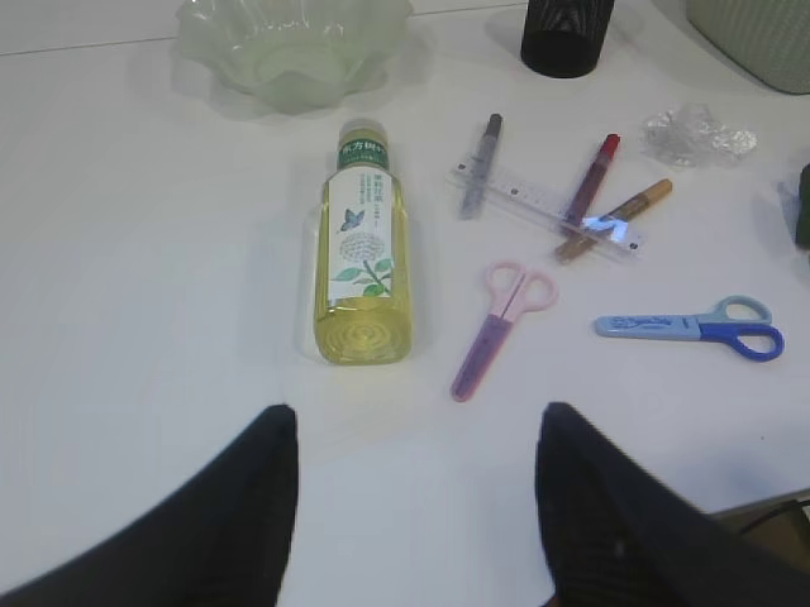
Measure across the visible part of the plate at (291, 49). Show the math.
Physical size ≈ 19.3 cm
Edges: (185, 57), (390, 57)
Size in the image = 390 - 185 = 205 px
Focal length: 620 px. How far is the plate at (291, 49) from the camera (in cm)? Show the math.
Depth = focal length × physical size / size in the image = 620 × 19.3 / 205 = 58.4 cm
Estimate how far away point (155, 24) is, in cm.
67.8
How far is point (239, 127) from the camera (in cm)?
57.0
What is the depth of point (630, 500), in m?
0.084
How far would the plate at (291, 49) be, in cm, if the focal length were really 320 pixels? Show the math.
Depth = focal length × physical size / size in the image = 320 × 19.3 / 205 = 30.1 cm
